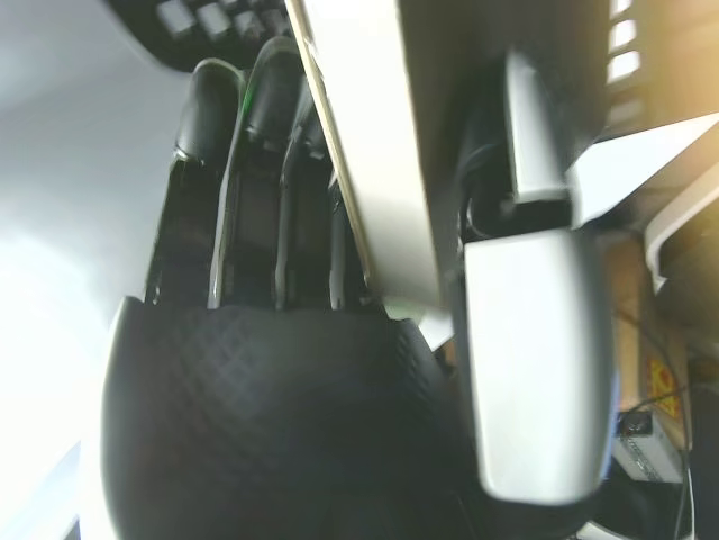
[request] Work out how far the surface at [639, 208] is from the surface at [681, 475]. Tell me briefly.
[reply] 57.1 cm or so.
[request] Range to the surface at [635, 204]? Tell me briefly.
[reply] It's 85.1 cm away.
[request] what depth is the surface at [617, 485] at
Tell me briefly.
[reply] I'd estimate 81.3 cm.
